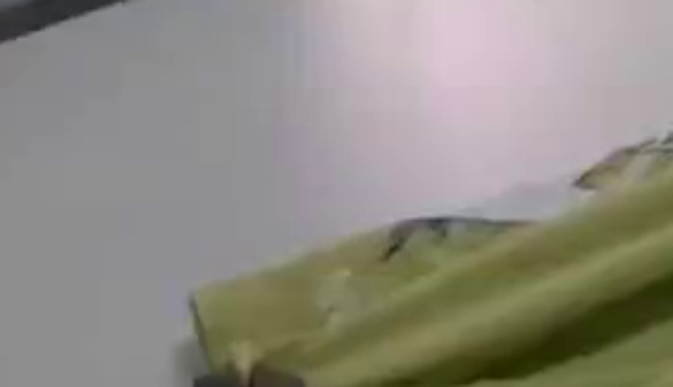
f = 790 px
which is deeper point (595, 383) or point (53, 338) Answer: point (53, 338)
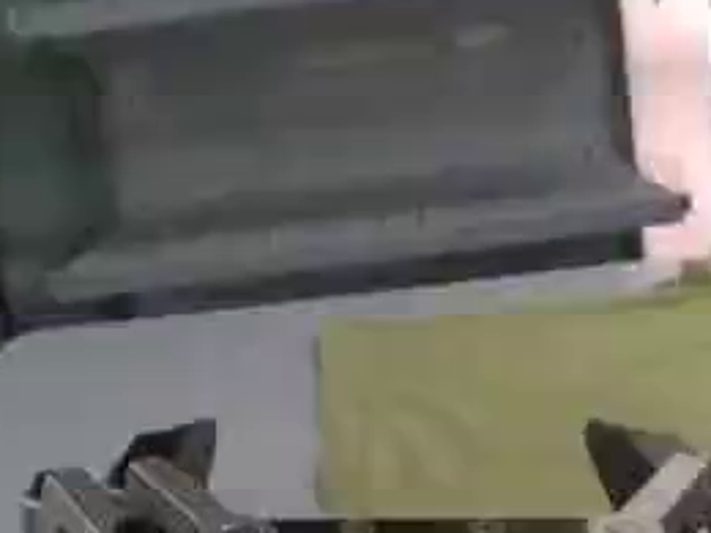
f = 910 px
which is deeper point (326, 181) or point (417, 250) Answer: point (326, 181)
